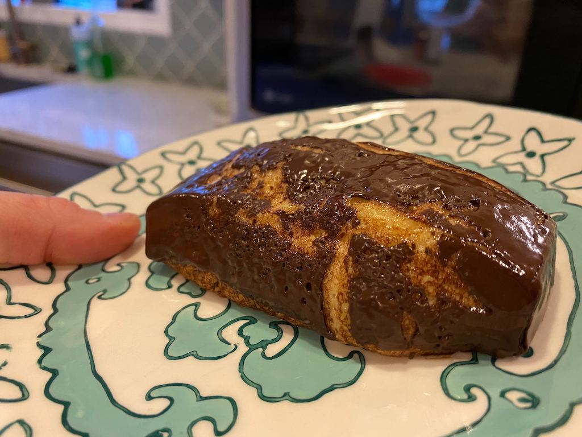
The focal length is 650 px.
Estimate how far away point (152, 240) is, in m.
0.183
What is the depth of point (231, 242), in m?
0.170
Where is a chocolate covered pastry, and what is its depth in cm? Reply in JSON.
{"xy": [364, 244], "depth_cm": 15.4}
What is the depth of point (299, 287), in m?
0.160
